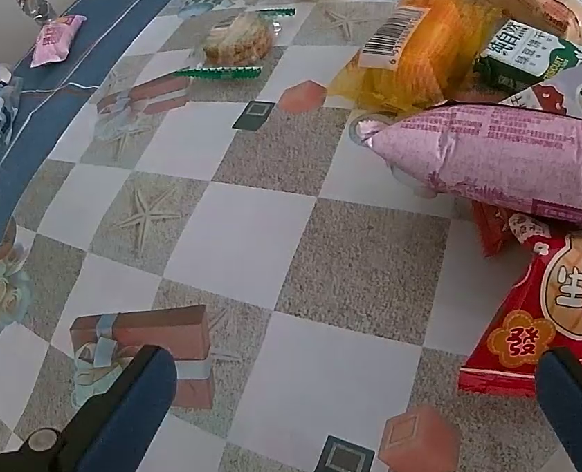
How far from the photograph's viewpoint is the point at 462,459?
0.436 feet

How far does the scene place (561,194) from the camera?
0.113 meters

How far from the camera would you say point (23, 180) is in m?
0.313

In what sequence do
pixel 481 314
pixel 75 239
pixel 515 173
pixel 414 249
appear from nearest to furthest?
pixel 515 173 < pixel 481 314 < pixel 414 249 < pixel 75 239

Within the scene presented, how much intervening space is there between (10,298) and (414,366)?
0.869 ft

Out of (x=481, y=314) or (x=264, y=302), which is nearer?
(x=481, y=314)

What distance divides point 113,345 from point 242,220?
0.316 feet

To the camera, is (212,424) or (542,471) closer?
(542,471)

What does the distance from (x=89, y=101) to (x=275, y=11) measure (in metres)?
0.181

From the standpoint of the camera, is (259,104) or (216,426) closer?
(216,426)

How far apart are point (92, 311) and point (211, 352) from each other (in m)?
0.084

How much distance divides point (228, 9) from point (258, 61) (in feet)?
0.348

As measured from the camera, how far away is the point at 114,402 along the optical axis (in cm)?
8.2

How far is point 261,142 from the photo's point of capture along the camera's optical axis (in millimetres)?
244

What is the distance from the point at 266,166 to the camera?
0.234 meters

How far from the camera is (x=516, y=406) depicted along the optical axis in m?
0.136

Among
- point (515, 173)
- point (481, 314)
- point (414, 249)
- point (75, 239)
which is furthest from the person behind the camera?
point (75, 239)

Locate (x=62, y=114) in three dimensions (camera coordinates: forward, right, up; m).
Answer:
(0.345, -0.217, 0.110)

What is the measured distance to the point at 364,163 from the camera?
21.4cm

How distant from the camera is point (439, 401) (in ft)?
0.484

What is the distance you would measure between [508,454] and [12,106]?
1.679 ft

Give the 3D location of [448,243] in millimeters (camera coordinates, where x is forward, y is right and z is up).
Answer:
(179, 69, -4)

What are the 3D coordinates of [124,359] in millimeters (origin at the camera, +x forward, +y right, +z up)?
(199, -86, -62)
